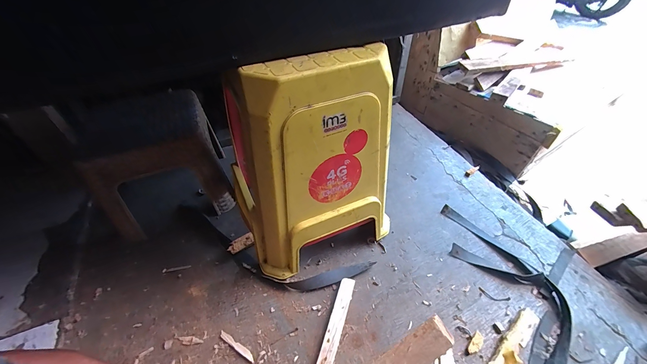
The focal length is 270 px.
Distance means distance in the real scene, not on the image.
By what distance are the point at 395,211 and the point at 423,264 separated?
17.9cm

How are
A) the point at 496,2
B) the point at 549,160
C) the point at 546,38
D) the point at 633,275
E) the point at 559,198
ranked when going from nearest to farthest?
the point at 496,2 < the point at 633,275 < the point at 559,198 < the point at 549,160 < the point at 546,38

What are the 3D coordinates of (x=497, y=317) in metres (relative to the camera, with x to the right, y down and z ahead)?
(0.387, 0.301, 0.607)

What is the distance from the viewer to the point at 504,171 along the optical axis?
1085mm

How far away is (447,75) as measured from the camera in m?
1.219

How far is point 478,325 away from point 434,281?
0.120 m

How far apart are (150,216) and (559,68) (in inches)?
65.82

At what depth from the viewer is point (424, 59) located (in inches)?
47.21

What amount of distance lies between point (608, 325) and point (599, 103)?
1043mm

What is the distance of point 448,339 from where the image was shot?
277mm

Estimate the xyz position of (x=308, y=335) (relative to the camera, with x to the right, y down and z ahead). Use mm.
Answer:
(-32, 330, 587)

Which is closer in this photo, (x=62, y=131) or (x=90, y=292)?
(x=90, y=292)

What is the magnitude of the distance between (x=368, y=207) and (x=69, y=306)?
0.723m

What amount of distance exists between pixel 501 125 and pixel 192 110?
3.498ft

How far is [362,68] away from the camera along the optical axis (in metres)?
0.434

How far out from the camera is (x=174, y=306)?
2.074 feet

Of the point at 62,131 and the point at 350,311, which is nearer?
the point at 350,311

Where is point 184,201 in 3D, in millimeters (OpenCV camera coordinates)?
(-418, 59, 823)

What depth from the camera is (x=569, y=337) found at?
557 millimetres

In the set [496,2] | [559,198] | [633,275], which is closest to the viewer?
[496,2]

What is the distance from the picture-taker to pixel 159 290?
0.659 metres

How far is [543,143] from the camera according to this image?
94.4 centimetres
